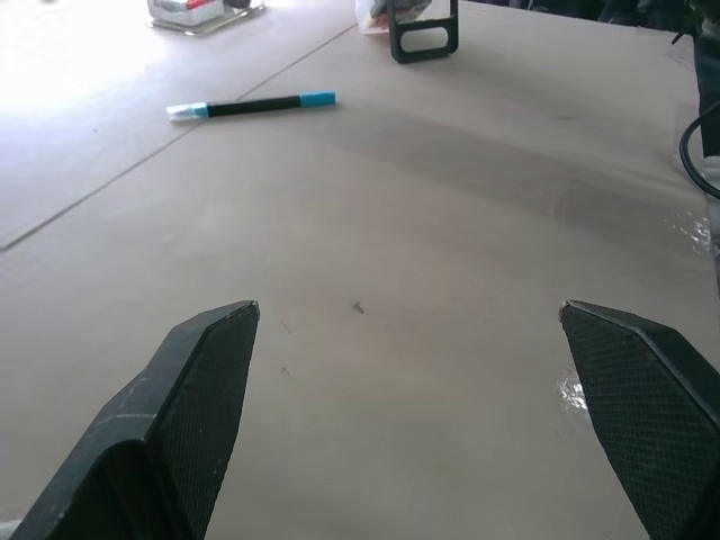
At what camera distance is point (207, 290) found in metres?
0.217

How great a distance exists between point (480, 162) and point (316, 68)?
0.626ft

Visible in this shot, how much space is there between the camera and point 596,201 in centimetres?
27.9

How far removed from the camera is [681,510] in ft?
0.207

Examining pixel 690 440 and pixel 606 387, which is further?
pixel 606 387

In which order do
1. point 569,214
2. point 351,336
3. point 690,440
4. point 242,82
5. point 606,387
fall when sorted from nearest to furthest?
1. point 690,440
2. point 606,387
3. point 351,336
4. point 569,214
5. point 242,82

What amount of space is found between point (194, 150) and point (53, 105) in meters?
0.141

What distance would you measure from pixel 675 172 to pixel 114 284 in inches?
14.38

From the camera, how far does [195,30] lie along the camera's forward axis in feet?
1.504

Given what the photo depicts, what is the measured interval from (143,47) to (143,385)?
0.474m

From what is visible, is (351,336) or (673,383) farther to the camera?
(351,336)

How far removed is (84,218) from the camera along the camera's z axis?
252 millimetres

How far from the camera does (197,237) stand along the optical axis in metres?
0.243

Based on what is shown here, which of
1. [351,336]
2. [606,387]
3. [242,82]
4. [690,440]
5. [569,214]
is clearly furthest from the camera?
[242,82]

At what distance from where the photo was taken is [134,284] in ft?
0.720

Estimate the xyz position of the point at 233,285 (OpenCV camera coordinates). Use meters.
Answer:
(-0.063, 0.006, 0.220)

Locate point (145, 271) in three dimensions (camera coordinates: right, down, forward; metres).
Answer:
(-0.109, 0.000, 0.225)

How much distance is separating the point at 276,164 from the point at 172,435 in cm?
25.3

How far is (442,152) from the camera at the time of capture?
307 millimetres

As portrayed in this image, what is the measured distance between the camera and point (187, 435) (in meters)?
0.065

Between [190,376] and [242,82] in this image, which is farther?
[242,82]

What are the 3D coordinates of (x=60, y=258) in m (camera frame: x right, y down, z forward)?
(-0.158, -0.008, 0.231)

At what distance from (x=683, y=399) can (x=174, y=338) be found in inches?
3.13
